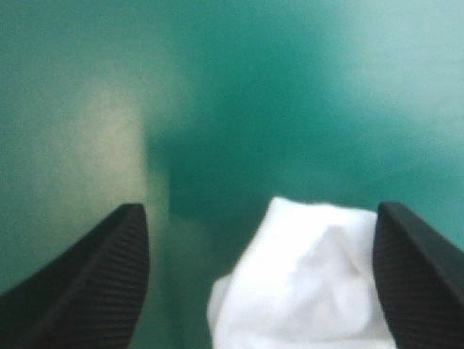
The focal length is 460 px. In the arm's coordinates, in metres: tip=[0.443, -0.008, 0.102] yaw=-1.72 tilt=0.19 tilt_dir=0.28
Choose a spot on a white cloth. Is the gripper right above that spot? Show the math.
White cloth: at (297, 301)
Where the gripper would land: (266, 232)
Offset right in the image ≈ 0.008 m
Offset up in the image ≈ -0.016 m
Image right, in the arm's axes = (cos(yaw), sin(yaw)) = (cos(-1.72), sin(-1.72)) = (-0.149, -0.989)
Image up, in the arm's axes = (-sin(yaw), cos(yaw)) = (0.989, -0.149)
Move = offset right × image right + offset up × image up = 0.008 × (-0.149, -0.989) + (-0.016) × (0.989, -0.149) = (-0.017, -0.006) m
New position = tip + move = (0.443, -0.008) + (-0.017, -0.006) = (0.426, -0.014) m
Distance to move = √((-0.017)² + (-0.006)²) = 0.018 m
Lined up (within 0.02 m)? 0.018 < 0.02, so yes
